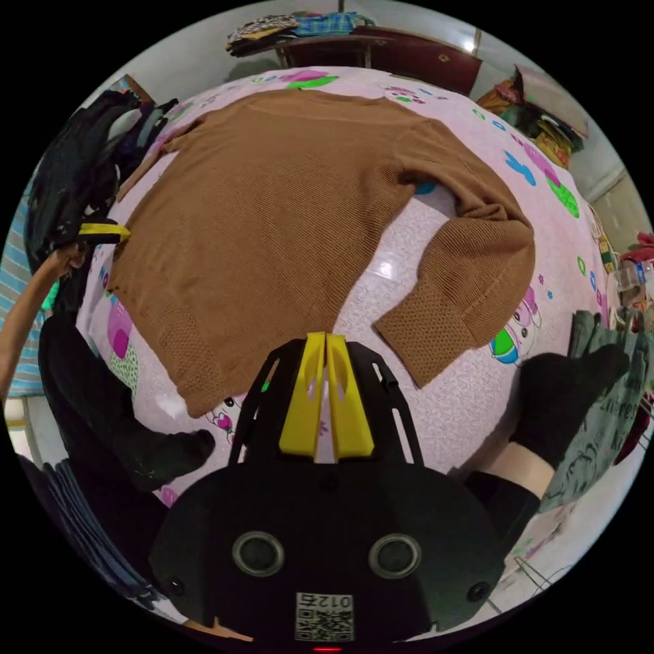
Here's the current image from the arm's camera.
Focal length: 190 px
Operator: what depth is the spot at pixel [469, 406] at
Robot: The spot at pixel [469, 406] sits 15.4 centimeters from the camera.
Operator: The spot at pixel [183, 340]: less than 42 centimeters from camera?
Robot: yes
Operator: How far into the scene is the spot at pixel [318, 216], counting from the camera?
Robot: From the viewpoint of this photo, the spot at pixel [318, 216] is 17.4 centimeters away.
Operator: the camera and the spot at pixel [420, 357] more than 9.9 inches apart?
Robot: no
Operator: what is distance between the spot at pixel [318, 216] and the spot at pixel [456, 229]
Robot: The real-world distance between the spot at pixel [318, 216] and the spot at pixel [456, 229] is approximately 13.9 centimeters.
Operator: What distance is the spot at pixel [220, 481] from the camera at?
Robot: The depth of the spot at pixel [220, 481] is 4.1 centimeters.
